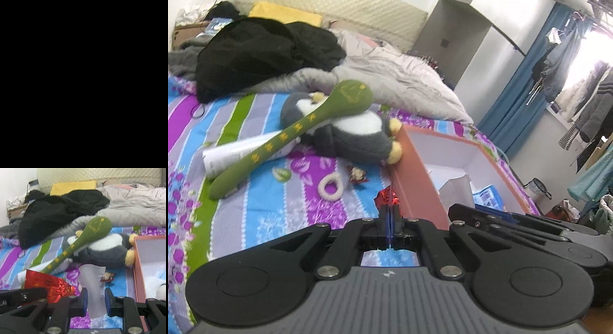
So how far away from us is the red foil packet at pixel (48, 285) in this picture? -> 19.8 cm
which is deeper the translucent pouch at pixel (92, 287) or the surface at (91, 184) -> the surface at (91, 184)
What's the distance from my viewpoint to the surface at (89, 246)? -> 52.0 cm
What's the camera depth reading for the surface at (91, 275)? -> 15.8 cm
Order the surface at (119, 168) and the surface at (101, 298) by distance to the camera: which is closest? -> the surface at (101, 298)
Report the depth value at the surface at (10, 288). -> 50.0 cm
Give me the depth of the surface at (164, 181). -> 159.4 cm
